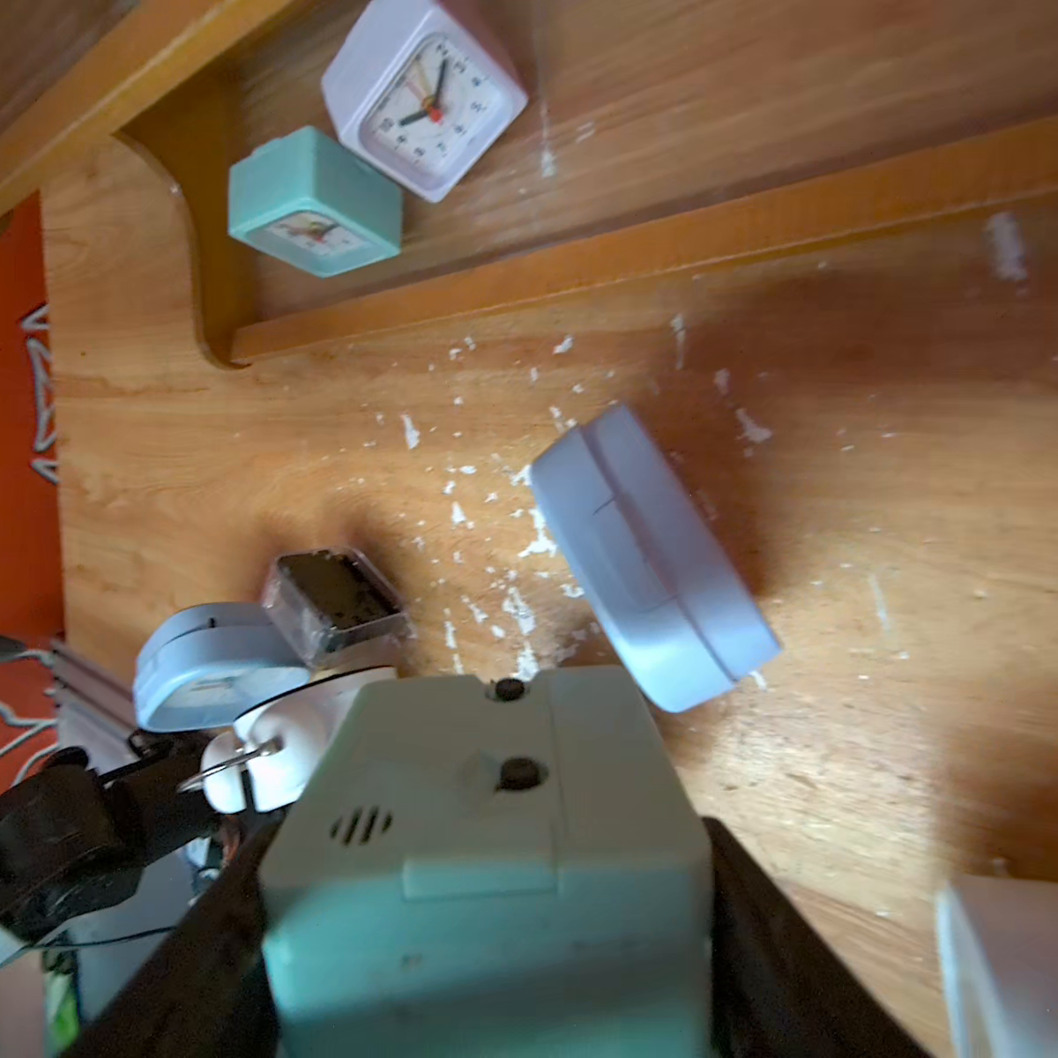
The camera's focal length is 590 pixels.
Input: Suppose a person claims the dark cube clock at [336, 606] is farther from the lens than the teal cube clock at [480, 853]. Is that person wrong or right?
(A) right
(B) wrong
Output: (A)
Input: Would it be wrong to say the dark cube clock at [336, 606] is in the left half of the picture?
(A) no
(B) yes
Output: (A)
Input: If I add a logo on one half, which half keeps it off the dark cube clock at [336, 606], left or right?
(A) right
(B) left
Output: (A)
